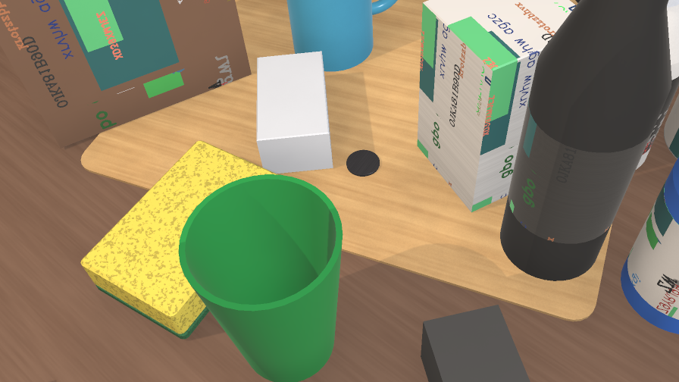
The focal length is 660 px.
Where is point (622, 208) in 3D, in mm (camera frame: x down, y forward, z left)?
(11, 427, -184)

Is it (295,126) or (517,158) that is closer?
(517,158)

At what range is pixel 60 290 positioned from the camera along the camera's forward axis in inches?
16.39

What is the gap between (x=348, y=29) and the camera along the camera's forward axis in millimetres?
497

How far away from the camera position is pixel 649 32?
0.879 ft

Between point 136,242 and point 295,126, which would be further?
point 295,126

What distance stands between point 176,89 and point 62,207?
4.77 inches

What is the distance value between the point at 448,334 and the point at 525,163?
0.320 ft

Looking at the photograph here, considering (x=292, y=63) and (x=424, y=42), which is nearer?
(x=424, y=42)

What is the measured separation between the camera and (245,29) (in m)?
0.568

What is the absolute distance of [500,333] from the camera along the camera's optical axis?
333mm

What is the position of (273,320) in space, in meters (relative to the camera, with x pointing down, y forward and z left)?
(0.057, 0.290, 0.029)

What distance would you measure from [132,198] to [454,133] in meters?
0.226

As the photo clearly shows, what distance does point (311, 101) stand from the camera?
1.487 ft

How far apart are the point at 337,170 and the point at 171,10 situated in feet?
0.525

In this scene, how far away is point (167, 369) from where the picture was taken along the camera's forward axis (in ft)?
1.240

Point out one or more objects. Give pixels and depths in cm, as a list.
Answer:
- coin [363,163]: 46.0 cm
- box [480,87]: 35.4 cm
- cup [267,264]: 36.9 cm

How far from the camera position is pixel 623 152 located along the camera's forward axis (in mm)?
306
